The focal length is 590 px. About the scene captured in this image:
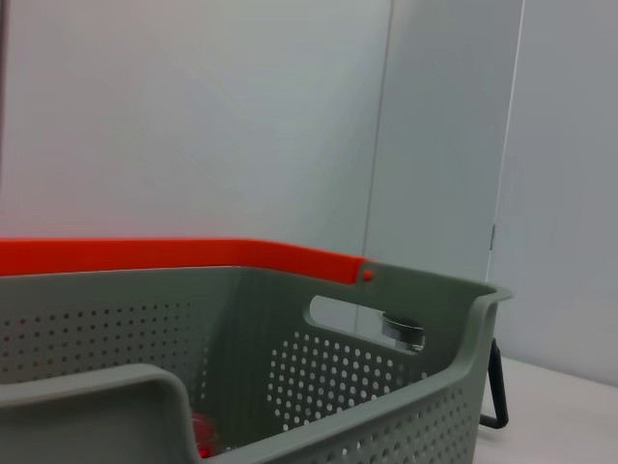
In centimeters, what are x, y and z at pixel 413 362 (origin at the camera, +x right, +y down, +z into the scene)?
(8.2, 9.4, 43.5)

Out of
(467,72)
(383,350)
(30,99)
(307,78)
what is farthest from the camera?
(467,72)

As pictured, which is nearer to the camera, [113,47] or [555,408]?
[113,47]

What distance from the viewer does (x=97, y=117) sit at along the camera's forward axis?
0.432m

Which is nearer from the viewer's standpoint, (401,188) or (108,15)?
(108,15)

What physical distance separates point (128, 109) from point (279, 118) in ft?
0.522

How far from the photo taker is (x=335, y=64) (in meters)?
0.610

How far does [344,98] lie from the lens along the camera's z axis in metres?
0.627

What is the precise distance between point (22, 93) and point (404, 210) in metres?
0.475

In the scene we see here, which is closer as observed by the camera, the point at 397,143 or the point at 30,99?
the point at 30,99

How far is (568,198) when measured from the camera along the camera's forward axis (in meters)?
0.903

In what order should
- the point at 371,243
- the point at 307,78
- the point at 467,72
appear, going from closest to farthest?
the point at 307,78, the point at 371,243, the point at 467,72

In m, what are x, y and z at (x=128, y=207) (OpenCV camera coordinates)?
(-0.136, -0.022, 0.461)

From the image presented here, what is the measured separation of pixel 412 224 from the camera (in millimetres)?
766

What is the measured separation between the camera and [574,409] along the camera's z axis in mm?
741

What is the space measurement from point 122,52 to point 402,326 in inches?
14.70

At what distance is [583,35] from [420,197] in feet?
1.245

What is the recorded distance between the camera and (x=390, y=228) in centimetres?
72.7

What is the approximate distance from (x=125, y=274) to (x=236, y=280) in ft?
0.345

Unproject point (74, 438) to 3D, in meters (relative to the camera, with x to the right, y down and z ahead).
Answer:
(-0.059, 0.052, 0.153)

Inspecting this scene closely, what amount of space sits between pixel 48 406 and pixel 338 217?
0.518 meters

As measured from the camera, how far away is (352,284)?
47.1 centimetres

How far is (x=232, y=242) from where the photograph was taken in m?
0.514
